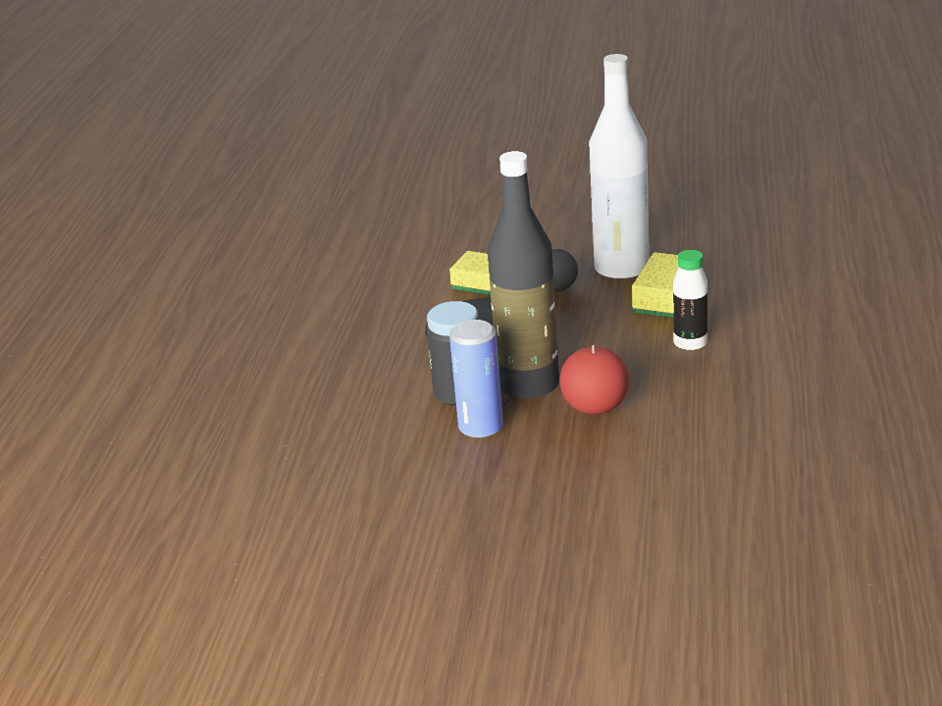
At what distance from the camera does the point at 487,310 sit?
6.630ft

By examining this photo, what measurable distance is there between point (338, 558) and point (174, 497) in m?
0.234

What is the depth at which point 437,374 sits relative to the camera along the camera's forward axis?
1.832m

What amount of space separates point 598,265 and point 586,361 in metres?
0.354

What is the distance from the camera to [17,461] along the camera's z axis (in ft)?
5.977

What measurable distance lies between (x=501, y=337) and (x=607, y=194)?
0.317 m

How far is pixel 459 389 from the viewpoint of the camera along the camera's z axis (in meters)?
1.760

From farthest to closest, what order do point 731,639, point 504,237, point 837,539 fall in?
point 504,237
point 837,539
point 731,639

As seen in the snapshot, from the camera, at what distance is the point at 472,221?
2274 mm

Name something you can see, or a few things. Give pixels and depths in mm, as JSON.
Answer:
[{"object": "can", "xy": [476, 378], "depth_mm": 1741}]

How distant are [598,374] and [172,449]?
0.511 metres

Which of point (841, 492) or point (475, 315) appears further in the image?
point (475, 315)

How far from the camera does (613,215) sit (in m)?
2.042

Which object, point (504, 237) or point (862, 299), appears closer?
point (504, 237)

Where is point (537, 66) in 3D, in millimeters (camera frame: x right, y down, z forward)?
(121, -523, 2793)

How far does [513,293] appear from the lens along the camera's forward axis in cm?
177.9

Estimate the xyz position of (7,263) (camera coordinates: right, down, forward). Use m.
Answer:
(-0.688, -0.133, 2.273)

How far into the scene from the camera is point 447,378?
1.826 meters
